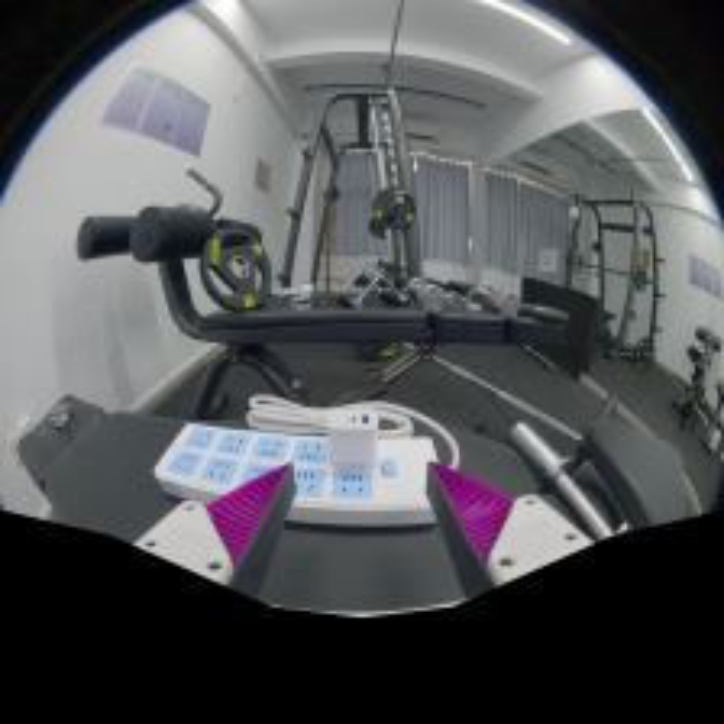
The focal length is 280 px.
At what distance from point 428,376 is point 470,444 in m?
1.53

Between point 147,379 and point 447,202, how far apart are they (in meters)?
4.55

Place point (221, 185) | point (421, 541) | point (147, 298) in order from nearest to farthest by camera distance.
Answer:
point (421, 541), point (147, 298), point (221, 185)

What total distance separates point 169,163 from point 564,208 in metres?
5.84

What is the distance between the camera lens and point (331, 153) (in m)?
2.43

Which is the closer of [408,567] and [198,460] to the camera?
[408,567]

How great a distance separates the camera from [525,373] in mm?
1958

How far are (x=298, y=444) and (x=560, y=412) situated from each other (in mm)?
1727

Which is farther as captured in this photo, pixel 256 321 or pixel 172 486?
pixel 256 321

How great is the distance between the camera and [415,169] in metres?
3.71

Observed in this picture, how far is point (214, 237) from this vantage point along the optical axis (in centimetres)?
64.7

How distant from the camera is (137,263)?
997mm

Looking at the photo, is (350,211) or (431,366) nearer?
(431,366)

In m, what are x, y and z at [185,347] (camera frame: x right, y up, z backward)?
(-1.142, 0.087, -1.574)

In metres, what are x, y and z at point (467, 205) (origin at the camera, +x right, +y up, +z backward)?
(1.703, 2.531, -3.869)

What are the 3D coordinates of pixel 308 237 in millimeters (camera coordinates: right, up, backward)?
(-789, 1816, -3843)

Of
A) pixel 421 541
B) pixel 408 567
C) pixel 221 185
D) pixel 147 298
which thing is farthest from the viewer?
pixel 221 185

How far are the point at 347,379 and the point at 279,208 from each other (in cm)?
258.1

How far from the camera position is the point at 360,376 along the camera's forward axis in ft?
5.82

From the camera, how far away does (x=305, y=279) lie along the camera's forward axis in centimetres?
410.6

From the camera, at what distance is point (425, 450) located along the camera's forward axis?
0.28 meters

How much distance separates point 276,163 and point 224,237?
2.80 metres

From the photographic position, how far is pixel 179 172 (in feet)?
3.55
